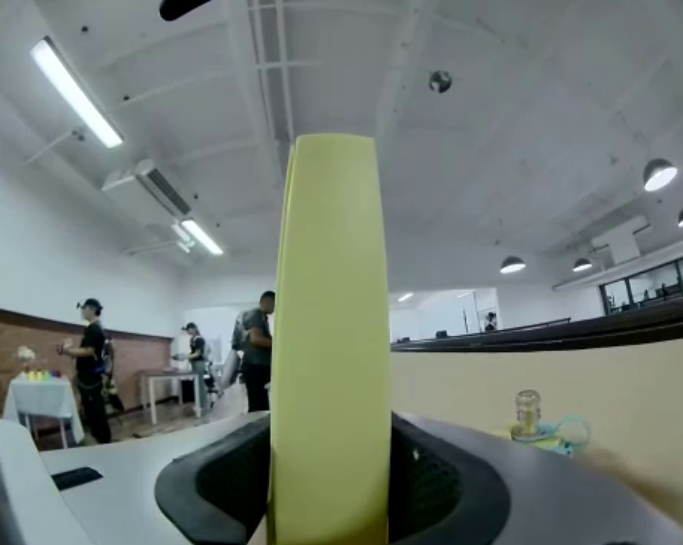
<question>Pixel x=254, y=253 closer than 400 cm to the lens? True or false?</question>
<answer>false</answer>
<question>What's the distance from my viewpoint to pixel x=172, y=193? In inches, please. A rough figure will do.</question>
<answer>87 in</answer>
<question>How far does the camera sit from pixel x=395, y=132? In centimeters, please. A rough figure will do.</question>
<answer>279 cm</answer>
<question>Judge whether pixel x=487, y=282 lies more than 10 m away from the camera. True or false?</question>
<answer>false</answer>
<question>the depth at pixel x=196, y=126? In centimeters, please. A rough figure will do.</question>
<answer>209 cm</answer>
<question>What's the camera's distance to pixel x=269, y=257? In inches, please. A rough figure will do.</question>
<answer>200 in</answer>
